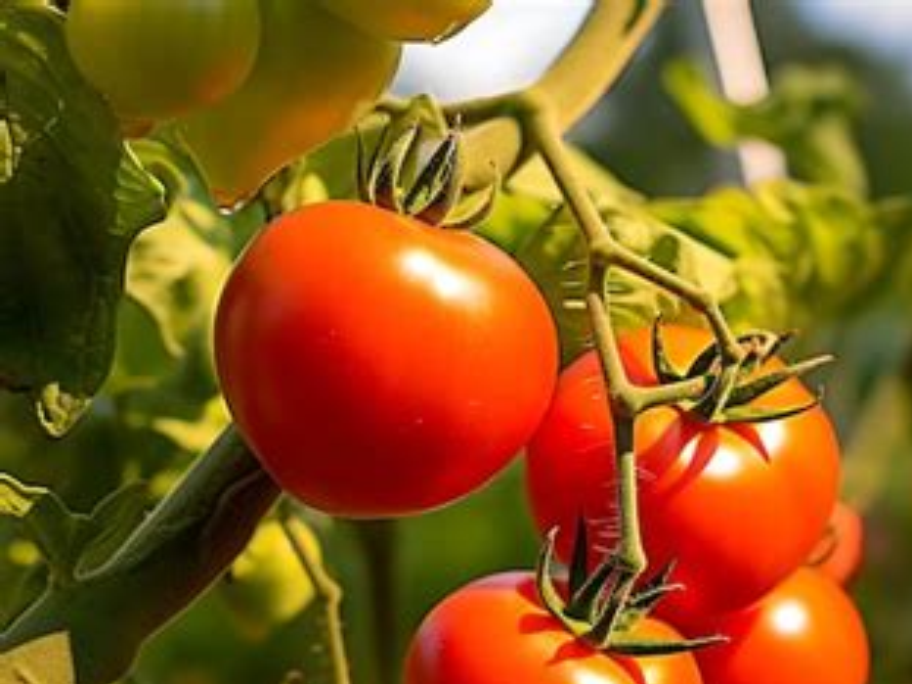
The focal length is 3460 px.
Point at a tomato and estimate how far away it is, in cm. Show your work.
Location: (382, 359)
Edges: (218, 312), (546, 403)
Span in the image = √((546 - 218)² + (403 - 312)²) = 340 px
Physical span ≈ 6.4 cm
Distance from the camera = focal length × physical span / span in the image = 3460 × 6.4 / 340 = 65.1 cm
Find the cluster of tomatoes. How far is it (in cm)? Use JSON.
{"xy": [529, 650], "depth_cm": 68.3}
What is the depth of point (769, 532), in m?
0.709
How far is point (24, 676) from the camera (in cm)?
67.5
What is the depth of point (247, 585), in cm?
84.4
